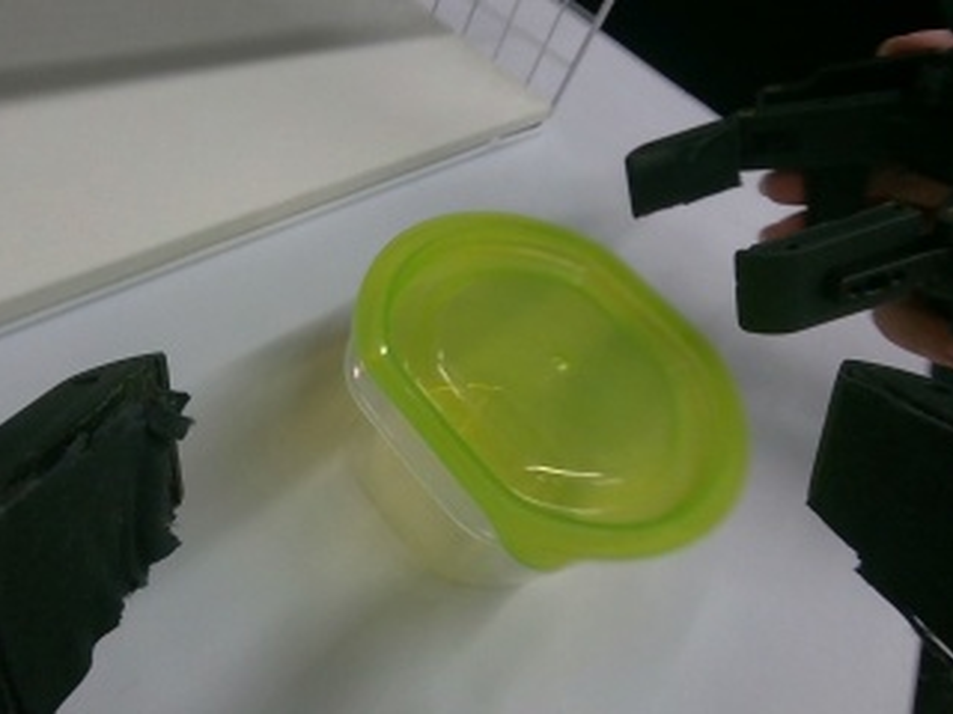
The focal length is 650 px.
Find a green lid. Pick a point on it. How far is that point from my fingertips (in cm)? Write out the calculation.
Where the fingertips would meet: pixel (490, 400), depth ~ 11.4 cm
Green lid: pixel (555, 379), depth ~ 16.7 cm
Ahead = object depth - fingertip depth = 16.7 - 11.4 = 5.3 cm
Right of the fingertips ~ 2.1 cm
Down from the fingertips ~ -0.2 cm
Straight-line distance = sqrt(ahead**2 + right**2 + down**2) = sqrt(5.3**2 + 2.1**2 + (-0.2)**2) = 5.7 cm
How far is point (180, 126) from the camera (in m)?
0.239
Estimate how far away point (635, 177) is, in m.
0.228
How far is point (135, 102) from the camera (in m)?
0.239
